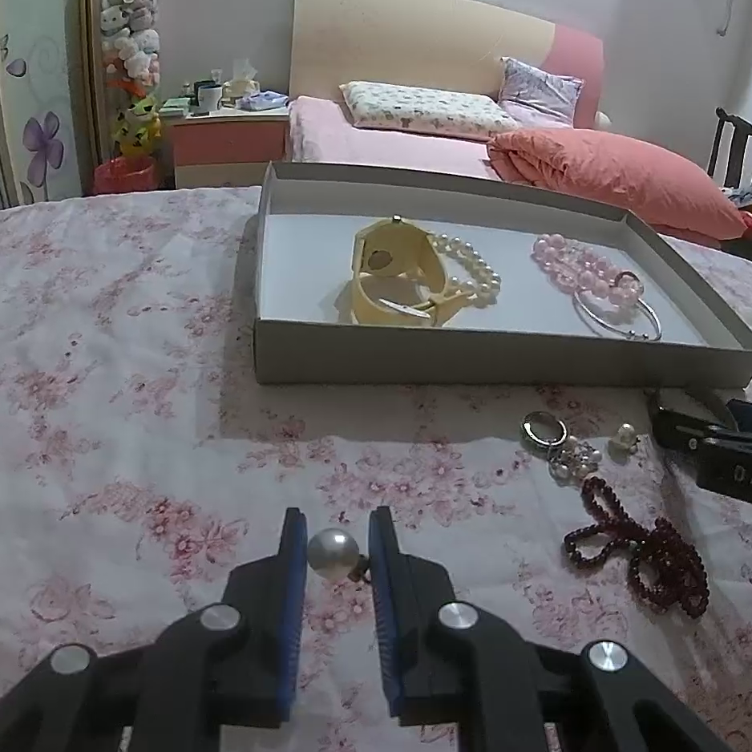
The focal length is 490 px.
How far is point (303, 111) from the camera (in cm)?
165.4
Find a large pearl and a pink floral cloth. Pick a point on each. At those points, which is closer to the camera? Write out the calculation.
Large pearl: at (333, 551), depth ≈ 11.7 cm
Pink floral cloth: at (17, 439), depth ≈ 18.2 cm
Depths: 11.7 < 18.2
Closer: large pearl
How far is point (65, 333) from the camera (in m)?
0.23
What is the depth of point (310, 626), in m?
0.15
